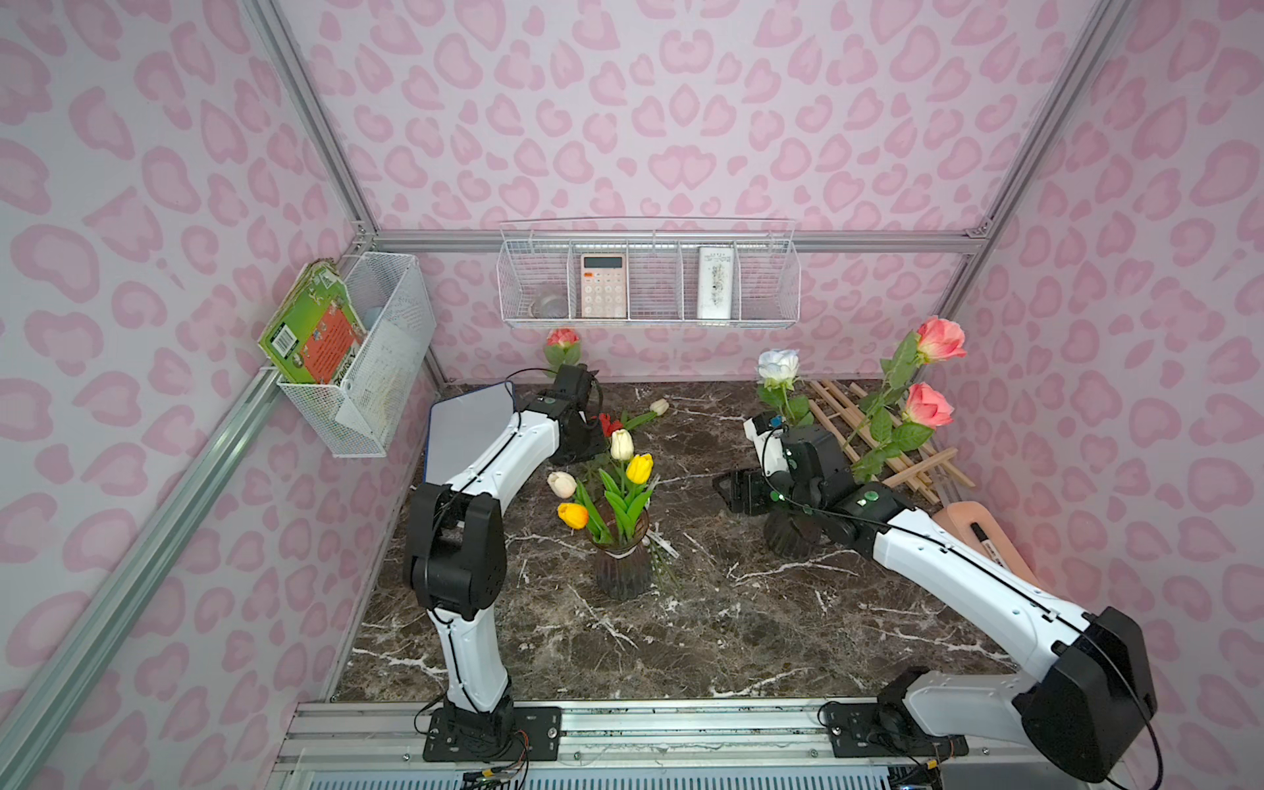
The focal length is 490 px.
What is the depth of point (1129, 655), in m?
0.411
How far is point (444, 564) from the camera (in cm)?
52.0
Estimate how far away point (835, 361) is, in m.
1.227
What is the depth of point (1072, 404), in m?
0.815
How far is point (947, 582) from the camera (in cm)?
49.0
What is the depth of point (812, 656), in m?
0.825
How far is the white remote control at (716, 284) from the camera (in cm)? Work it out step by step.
True size ≈ 13.5 cm
Edges: (716, 247), (716, 320)
Size in pixels = 320 - 247 = 73 px
Distance = focal length · true size / size in pixels = 490 · 13.5 / 73 = 90.6 cm
